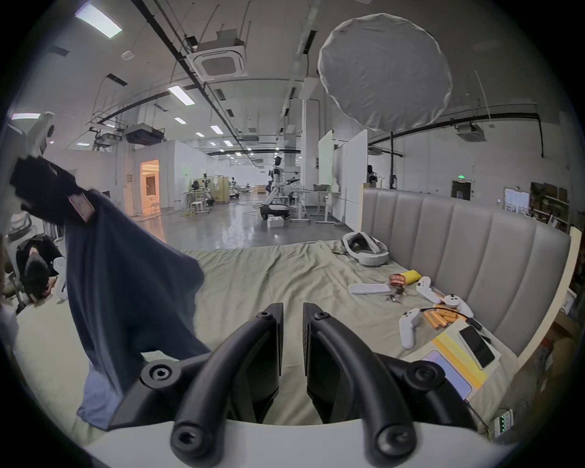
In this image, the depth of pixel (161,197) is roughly eighteen feet.
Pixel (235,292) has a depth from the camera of two feet.
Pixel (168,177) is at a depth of eighteen feet.
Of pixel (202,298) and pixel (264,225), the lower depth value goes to pixel (202,298).
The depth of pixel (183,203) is twenty feet.
